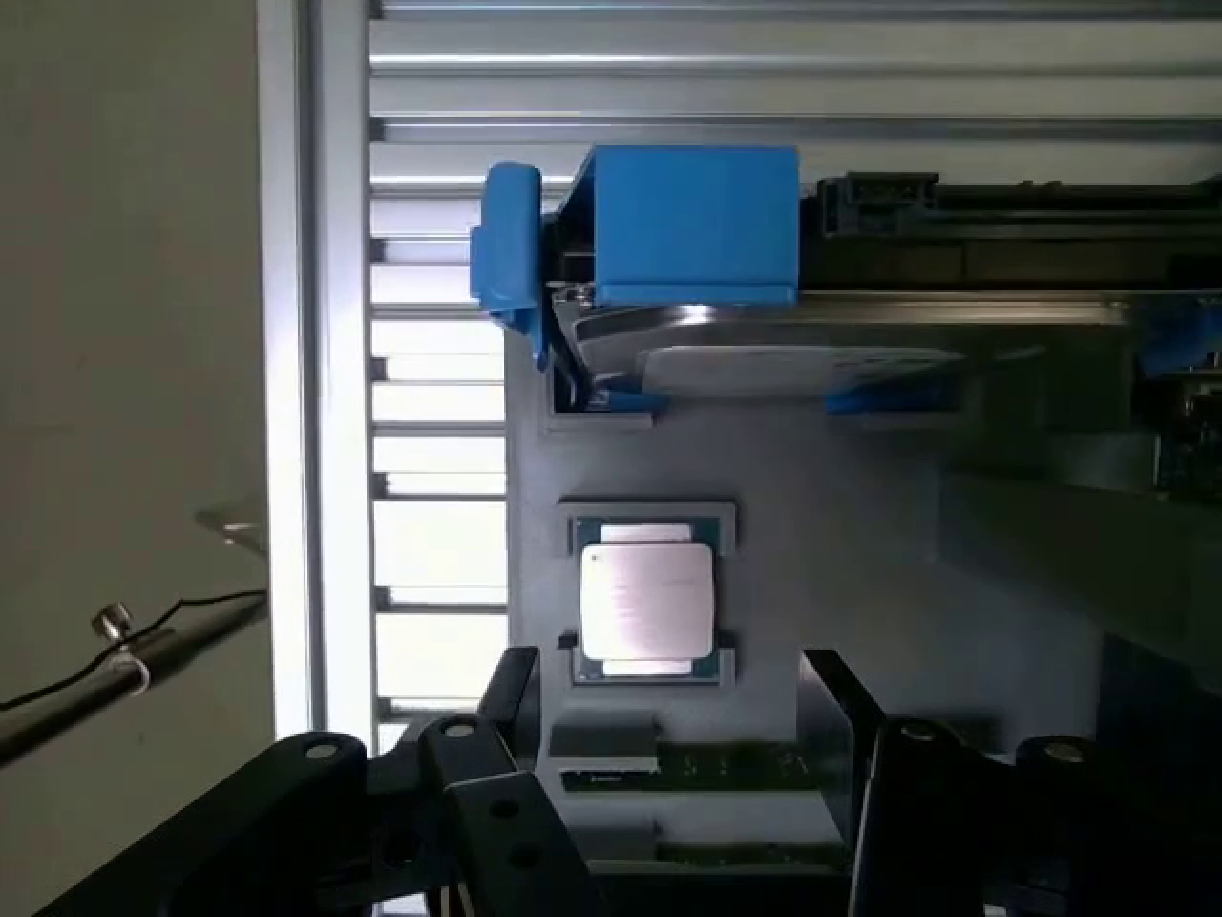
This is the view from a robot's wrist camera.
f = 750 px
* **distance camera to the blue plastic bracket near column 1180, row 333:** 11.6 cm.
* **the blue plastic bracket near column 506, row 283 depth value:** 8.9 cm.
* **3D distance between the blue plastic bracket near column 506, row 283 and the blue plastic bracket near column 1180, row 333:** 10.5 cm.
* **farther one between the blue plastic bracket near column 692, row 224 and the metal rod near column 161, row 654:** The metal rod.
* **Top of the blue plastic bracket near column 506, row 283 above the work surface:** 16.5 cm.
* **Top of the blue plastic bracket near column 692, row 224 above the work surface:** 15.9 cm.
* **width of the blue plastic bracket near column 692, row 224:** 2.5 cm.
